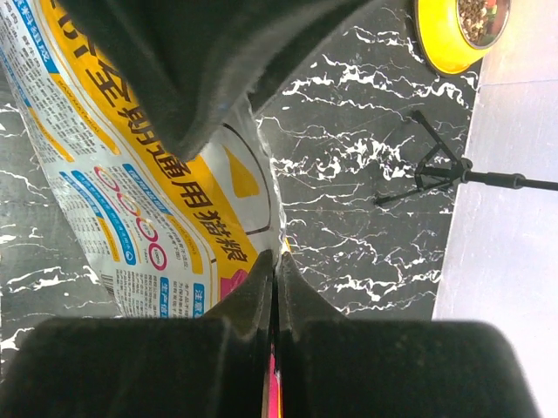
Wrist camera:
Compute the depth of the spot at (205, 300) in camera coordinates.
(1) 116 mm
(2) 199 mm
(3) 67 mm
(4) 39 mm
(2)
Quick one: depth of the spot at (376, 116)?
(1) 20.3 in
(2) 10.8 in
(1)
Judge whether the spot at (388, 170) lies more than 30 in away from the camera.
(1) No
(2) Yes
(1)
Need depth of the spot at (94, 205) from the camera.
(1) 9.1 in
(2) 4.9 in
(1)
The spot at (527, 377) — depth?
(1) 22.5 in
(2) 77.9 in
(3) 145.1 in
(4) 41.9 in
(1)
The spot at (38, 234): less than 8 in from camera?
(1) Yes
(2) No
(2)
